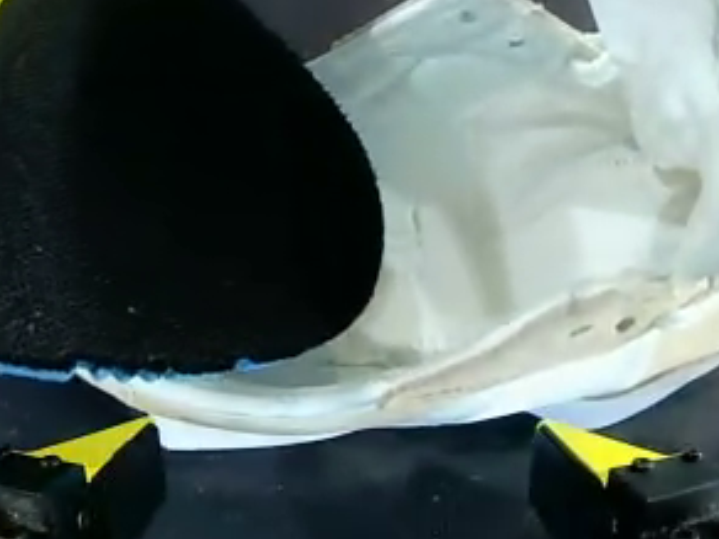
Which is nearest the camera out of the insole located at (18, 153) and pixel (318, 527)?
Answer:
The insole located at (18, 153) is closest.
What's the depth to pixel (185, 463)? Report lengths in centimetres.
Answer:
17.8 centimetres or so.
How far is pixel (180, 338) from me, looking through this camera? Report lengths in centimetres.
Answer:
Its depth is about 7.0 centimetres.
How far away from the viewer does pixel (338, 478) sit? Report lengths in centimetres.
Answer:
Looks like 17.7 centimetres.
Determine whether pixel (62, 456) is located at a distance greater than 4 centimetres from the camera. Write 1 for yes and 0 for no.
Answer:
1
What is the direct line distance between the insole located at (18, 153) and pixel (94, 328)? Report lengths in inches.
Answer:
Looks like 1.1 inches.
